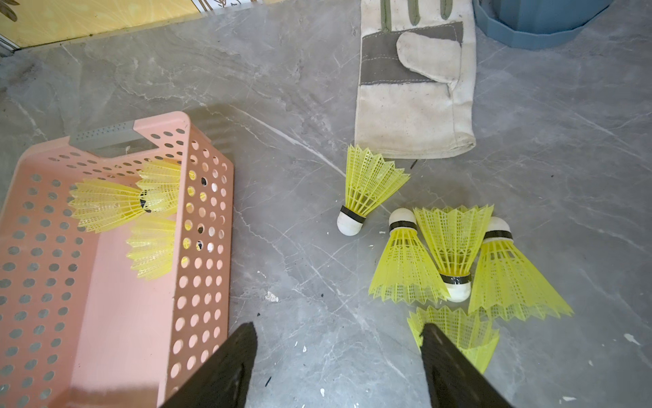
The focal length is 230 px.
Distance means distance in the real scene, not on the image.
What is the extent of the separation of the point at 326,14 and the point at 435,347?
405mm

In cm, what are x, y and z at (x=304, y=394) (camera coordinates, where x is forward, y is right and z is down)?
(21.6, -2.7, 16.5)

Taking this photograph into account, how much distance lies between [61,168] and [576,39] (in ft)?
1.93

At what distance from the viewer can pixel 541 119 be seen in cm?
24.3

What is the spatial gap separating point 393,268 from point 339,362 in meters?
0.10

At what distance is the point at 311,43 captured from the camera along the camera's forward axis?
329 millimetres

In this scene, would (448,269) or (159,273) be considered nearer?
(448,269)

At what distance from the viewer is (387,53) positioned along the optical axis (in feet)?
0.96

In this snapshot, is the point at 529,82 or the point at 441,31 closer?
the point at 529,82

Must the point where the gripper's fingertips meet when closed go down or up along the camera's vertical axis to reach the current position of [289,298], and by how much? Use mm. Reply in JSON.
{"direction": "down", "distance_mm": 40}

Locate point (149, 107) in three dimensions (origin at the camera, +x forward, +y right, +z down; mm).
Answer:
(354, -283, -141)

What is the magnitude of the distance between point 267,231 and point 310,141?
4.52 inches

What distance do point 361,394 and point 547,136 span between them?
30.1cm

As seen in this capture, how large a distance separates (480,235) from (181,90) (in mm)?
429

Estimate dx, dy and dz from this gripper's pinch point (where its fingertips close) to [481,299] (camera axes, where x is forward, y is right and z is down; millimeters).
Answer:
(80, 112, 16)

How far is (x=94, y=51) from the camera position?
1.353ft

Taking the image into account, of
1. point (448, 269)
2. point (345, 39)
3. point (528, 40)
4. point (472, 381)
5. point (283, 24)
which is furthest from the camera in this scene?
point (283, 24)

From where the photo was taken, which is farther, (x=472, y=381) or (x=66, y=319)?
(x=66, y=319)

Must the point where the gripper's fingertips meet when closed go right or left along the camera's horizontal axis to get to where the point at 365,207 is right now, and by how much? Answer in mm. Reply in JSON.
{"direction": "right", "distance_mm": 31}

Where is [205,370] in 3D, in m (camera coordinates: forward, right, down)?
(0.069, -0.038, 0.046)

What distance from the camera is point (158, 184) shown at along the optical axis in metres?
0.25

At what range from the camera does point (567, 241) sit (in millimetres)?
210

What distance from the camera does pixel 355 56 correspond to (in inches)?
12.10

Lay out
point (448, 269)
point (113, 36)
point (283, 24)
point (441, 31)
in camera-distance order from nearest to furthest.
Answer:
1. point (448, 269)
2. point (441, 31)
3. point (283, 24)
4. point (113, 36)

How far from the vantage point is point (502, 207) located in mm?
227

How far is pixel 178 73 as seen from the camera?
0.36m

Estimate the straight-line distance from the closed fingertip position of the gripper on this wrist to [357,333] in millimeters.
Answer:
143
